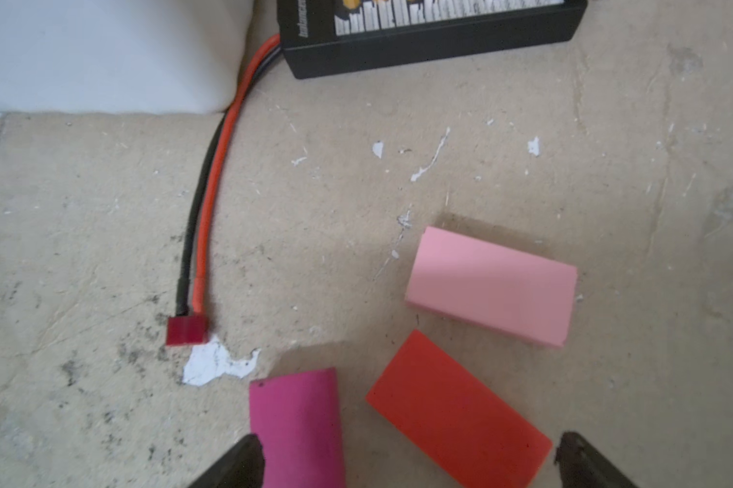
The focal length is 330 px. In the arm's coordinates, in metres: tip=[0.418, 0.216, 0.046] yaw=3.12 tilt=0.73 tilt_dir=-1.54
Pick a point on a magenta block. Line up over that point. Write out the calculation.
Magenta block: pixel (300, 461)
Where the gripper would land: (408, 439)
Offset right in the image ≈ -0.037 m
Offset up in the image ≈ -0.006 m
Image right, in the arm's axes = (cos(yaw), sin(yaw)) = (cos(3.12), sin(3.12)) = (-1.000, 0.022)
Image up, in the arm's axes = (-sin(yaw), cos(yaw)) = (-0.022, -1.000)
Move = offset right × image right + offset up × image up = -0.037 × (-1.000, 0.022) + (-0.006) × (-0.022, -1.000) = (0.037, 0.005) m
New position = tip + move = (0.418, 0.216) + (0.037, 0.005) = (0.455, 0.221) m
Length of the move = √(0.037² + 0.005²) = 0.037 m
Already lined up (within 0.02 m)? 0.037 ≥ 0.02, so no
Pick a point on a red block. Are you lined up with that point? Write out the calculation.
Red block: pixel (460, 425)
Where the gripper would land: (408, 439)
Offset right in the image ≈ 0.018 m
Offset up in the image ≈ 0.004 m
Image right, in the arm's axes = (cos(yaw), sin(yaw)) = (cos(3.12), sin(3.12)) = (-1.000, 0.022)
Image up, in the arm's axes = (-sin(yaw), cos(yaw)) = (-0.022, -1.000)
Move = offset right × image right + offset up × image up = 0.018 × (-1.000, 0.022) + 0.004 × (-0.022, -1.000) = (-0.018, -0.004) m
New position = tip + move = (0.418, 0.216) + (-0.018, -0.004) = (0.400, 0.212) m
Length of the move = √((-0.018)² + (-0.004)²) = 0.018 m
Lined up (within 0.02 m)? 0.018 < 0.02, so yes
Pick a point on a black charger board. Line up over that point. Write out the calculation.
Black charger board: pixel (428, 53)
Where the gripper would land: (408, 439)
Offset right in the image ≈ 0.011 m
Offset up in the image ≈ 0.159 m
Image right, in the arm's axes = (cos(yaw), sin(yaw)) = (cos(3.12), sin(3.12)) = (-1.000, 0.022)
Image up, in the arm's axes = (-sin(yaw), cos(yaw)) = (-0.022, -1.000)
Move = offset right × image right + offset up × image up = 0.011 × (-1.000, 0.022) + 0.159 × (-0.022, -1.000) = (-0.014, -0.159) m
New position = tip + move = (0.418, 0.216) + (-0.014, -0.159) = (0.404, 0.057) m
Length of the move = √((-0.014)² + (-0.159)²) = 0.160 m
Already lined up (within 0.02 m)? 0.160 ≥ 0.02, so no
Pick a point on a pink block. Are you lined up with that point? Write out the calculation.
Pink block: pixel (492, 284)
Where the gripper would land: (408, 439)
Offset right in the image ≈ 0.032 m
Offset up in the image ≈ 0.051 m
Image right, in the arm's axes = (cos(yaw), sin(yaw)) = (cos(3.12), sin(3.12)) = (-1.000, 0.022)
Image up, in the arm's axes = (-sin(yaw), cos(yaw)) = (-0.022, -1.000)
Move = offset right × image right + offset up × image up = 0.032 × (-1.000, 0.022) + 0.051 × (-0.022, -1.000) = (-0.033, -0.050) m
New position = tip + move = (0.418, 0.216) + (-0.033, -0.050) = (0.385, 0.166) m
Length of the move = √((-0.033)² + (-0.050)²) = 0.060 m
Lined up (within 0.02 m)? 0.060 ≥ 0.02, so no
